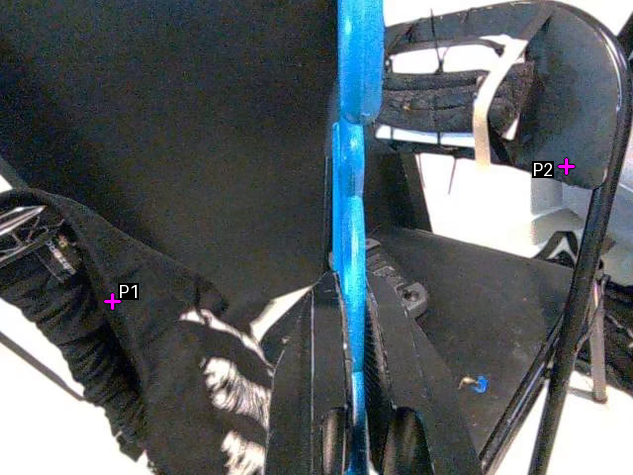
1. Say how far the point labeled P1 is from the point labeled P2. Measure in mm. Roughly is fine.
Roughly 471 mm
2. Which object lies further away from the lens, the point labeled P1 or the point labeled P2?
The point labeled P2
